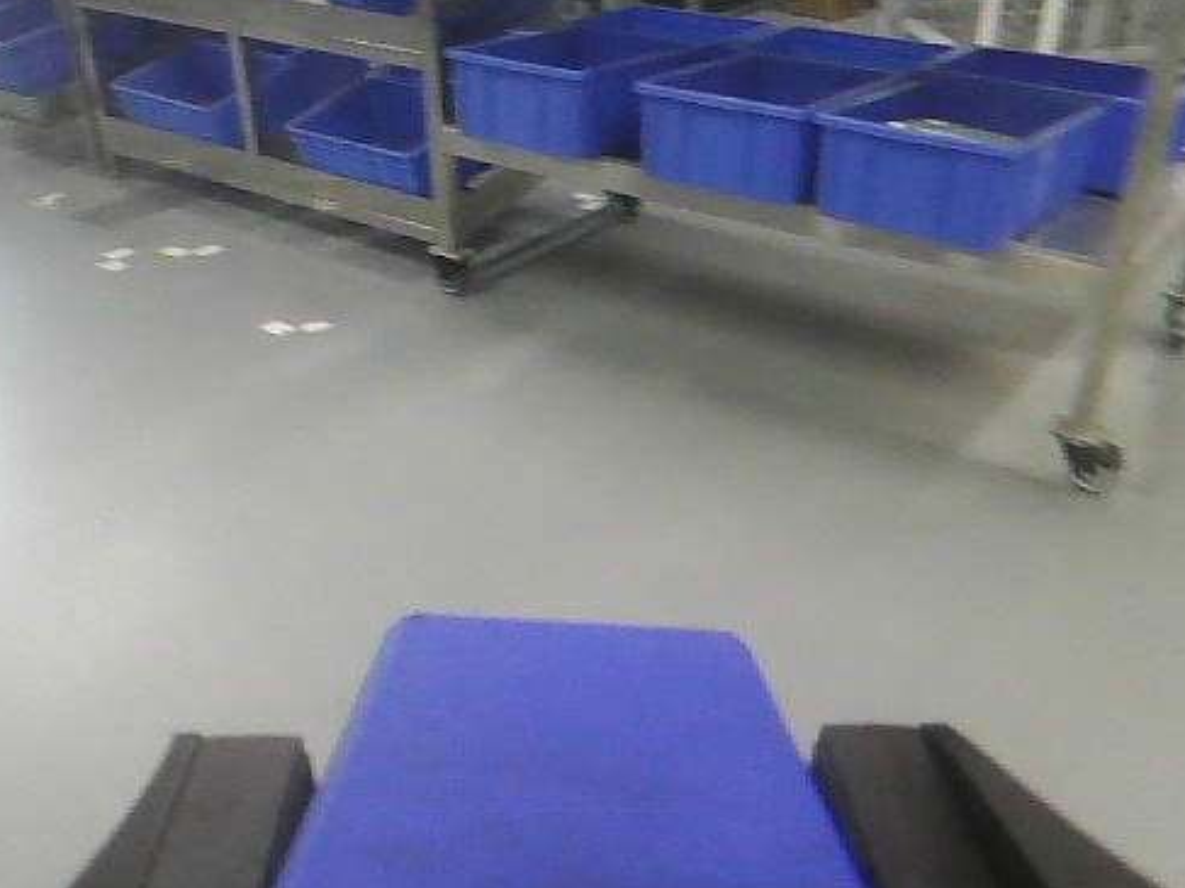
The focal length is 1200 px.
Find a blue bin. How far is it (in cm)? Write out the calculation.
Pixel: (964, 193)
Opposite edges: (821, 140), (1081, 180)
Apparent span = √((1081 - 821)² + (180 - 140)²) = 263 px
Actual span ≈ 43.9 cm
Depth = focal length · actual span / apparent span = 1200 · 43.9 / 263 = 200.3 cm
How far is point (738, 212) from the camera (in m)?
2.13
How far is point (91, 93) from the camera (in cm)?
332.7
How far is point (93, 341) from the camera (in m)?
2.55
